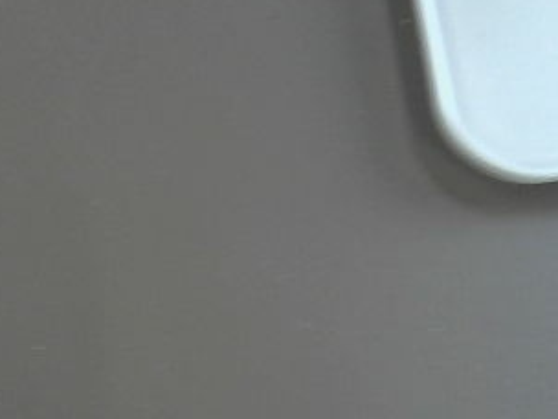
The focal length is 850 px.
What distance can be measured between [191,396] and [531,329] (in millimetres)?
111

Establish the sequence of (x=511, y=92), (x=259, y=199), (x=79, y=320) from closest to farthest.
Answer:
(x=79, y=320)
(x=259, y=199)
(x=511, y=92)

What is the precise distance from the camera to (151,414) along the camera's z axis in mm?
253

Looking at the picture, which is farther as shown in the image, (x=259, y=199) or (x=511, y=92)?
(x=511, y=92)

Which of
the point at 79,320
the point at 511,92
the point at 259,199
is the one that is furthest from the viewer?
the point at 511,92

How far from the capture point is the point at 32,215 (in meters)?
0.272

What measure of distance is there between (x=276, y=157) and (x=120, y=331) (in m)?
0.078

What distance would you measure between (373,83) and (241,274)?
0.275ft

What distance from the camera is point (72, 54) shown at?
0.964ft

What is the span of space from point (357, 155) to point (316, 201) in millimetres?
22

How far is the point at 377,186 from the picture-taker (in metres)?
0.289

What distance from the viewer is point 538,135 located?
300 millimetres

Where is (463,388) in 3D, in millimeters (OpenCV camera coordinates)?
(58, 56, 267)

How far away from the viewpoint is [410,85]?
30.4cm

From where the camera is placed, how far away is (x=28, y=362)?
0.255 m

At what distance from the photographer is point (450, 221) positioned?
0.287 meters

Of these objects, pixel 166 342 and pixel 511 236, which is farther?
pixel 511 236

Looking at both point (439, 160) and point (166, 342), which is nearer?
point (166, 342)

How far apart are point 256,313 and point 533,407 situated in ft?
0.302

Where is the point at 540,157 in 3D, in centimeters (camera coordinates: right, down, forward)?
(8.9, -1.8, 29.6)

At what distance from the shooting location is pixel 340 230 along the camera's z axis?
28.2 cm

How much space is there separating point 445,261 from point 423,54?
77 mm

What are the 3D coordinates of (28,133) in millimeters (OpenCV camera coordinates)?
(-83, -25, 282)
